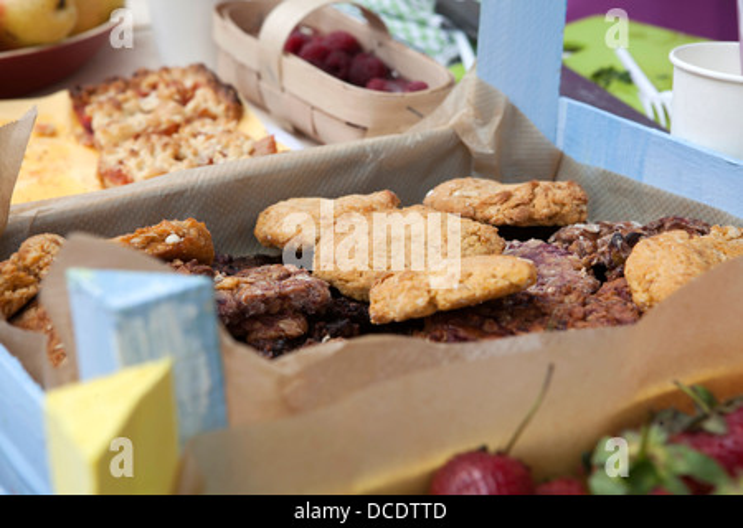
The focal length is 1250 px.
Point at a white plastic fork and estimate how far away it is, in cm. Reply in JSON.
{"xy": [648, 91], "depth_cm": 79.0}
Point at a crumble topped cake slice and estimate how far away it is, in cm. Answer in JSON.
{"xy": [164, 124], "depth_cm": 70.9}
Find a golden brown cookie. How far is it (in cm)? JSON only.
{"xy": [397, 246], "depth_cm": 48.4}
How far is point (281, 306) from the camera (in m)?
0.460
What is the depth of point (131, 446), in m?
0.324
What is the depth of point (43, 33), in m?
0.781
